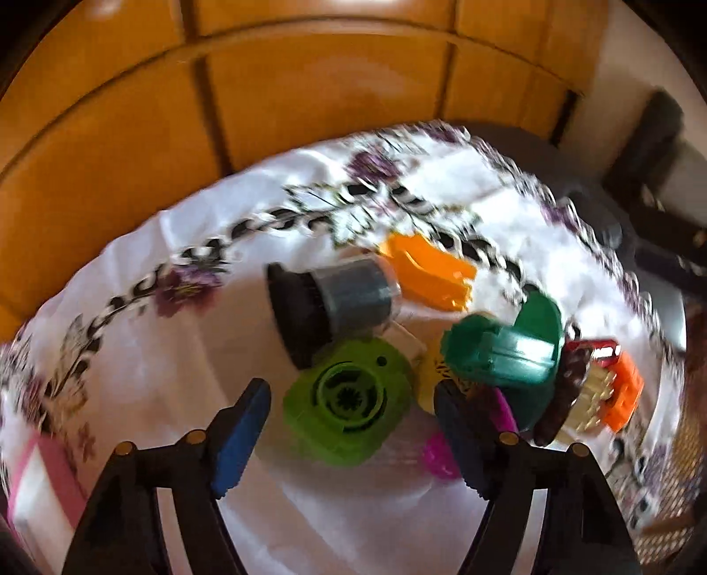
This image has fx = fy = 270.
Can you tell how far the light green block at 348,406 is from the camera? 11.1 cm.
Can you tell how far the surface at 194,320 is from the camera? 16.1 cm.
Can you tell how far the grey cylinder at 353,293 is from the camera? 13.0 cm.
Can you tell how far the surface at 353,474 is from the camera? 12.2 cm.
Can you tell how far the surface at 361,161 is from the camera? 25.3 cm.
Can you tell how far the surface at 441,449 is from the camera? 11.5 cm.
